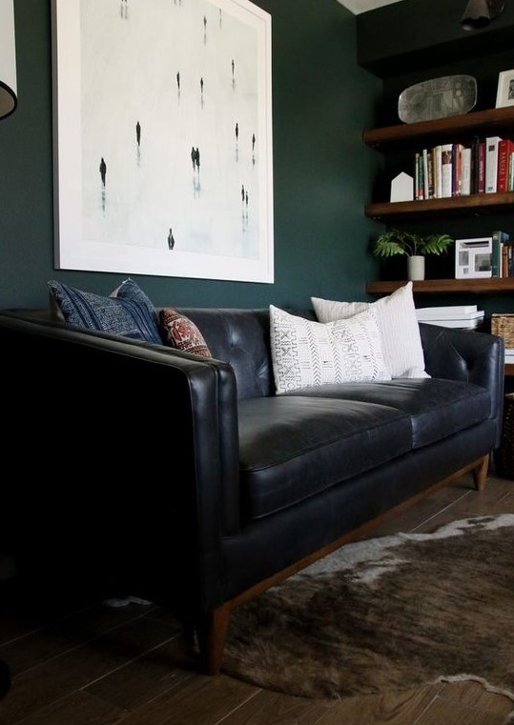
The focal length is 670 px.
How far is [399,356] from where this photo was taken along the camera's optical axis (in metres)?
3.02

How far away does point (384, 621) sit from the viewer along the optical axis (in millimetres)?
1663

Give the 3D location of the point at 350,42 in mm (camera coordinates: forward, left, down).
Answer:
(4133, -575, -1970)

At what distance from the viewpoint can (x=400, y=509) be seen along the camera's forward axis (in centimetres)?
224

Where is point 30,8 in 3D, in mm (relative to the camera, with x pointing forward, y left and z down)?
(2261, 759, -1192)

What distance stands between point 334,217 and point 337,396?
6.45 feet

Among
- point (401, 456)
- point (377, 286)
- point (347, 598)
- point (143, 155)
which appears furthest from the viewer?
point (377, 286)

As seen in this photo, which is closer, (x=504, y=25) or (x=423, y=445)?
(x=423, y=445)

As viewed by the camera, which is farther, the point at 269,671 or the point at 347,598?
the point at 347,598

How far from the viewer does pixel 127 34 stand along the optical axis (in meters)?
2.60

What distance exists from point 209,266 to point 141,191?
49 cm

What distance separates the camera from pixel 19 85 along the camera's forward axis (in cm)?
223

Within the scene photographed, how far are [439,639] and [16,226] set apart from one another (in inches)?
69.8

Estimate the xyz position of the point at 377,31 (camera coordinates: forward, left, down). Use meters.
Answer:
(4.11, -0.74, -2.03)

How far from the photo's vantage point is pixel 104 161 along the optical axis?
2511 mm

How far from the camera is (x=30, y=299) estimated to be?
2.28 metres

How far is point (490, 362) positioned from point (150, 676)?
2099mm

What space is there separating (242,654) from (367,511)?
635mm

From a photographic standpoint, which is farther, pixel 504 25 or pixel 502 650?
pixel 504 25

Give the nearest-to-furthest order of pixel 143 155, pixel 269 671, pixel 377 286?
pixel 269 671 → pixel 143 155 → pixel 377 286

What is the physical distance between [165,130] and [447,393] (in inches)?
61.5

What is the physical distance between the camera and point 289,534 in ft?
5.36

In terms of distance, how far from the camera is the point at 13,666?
1.50 meters
